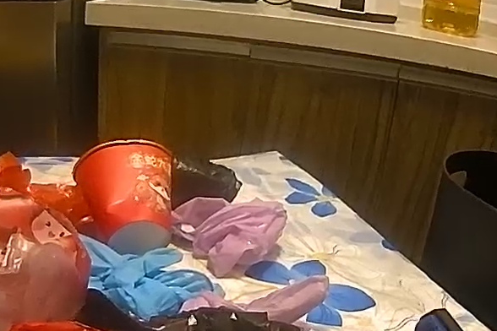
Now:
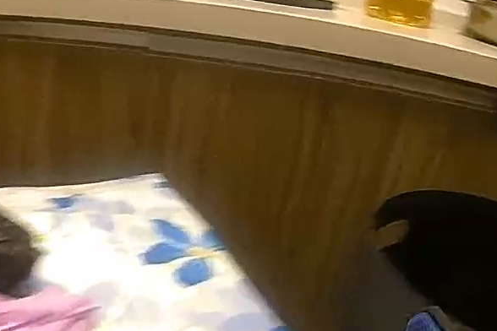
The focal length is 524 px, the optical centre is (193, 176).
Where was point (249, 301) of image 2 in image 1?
[362, 225]
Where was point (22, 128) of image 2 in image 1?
[139, 123]
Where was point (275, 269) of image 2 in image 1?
hidden
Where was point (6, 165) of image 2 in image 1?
hidden
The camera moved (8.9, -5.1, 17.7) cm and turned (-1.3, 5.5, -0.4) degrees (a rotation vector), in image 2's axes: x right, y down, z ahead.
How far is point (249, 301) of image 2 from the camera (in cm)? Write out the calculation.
Same point in image 1: (362, 225)
Lens distortion: too large to triangulate
Depth by eye ≈ 37.8 cm
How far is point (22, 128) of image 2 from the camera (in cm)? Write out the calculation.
Same point in image 1: (139, 123)
Lens distortion: too large to triangulate
Depth by eye ≈ 89.8 cm
